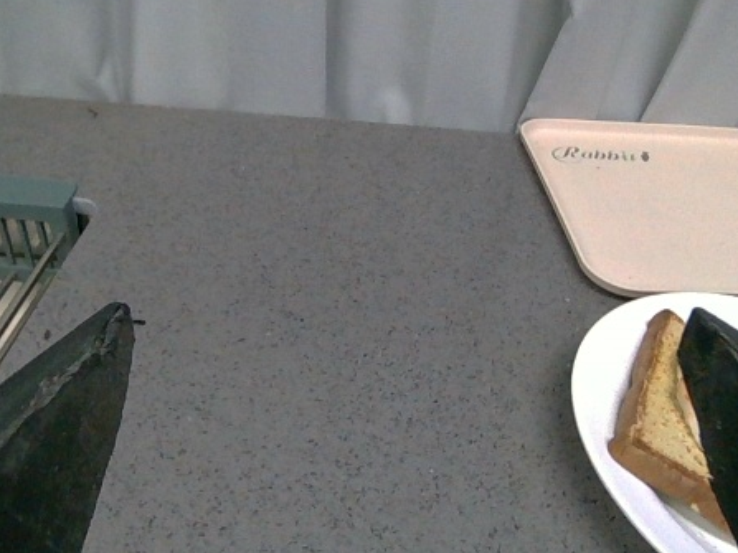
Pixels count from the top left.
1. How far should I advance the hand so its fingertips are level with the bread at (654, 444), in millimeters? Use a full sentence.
The gripper's remaining advance to be level with the bread at (654, 444) is 145 millimeters.
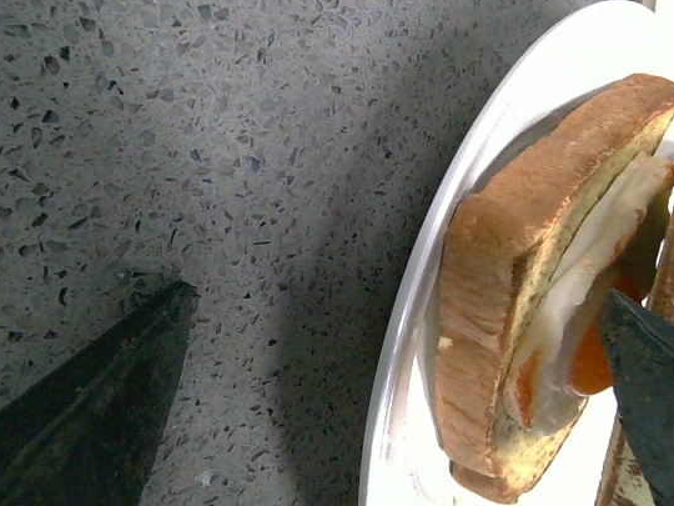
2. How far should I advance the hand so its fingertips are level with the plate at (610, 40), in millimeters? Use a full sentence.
The gripper's remaining advance to be level with the plate at (610, 40) is 73 millimeters.
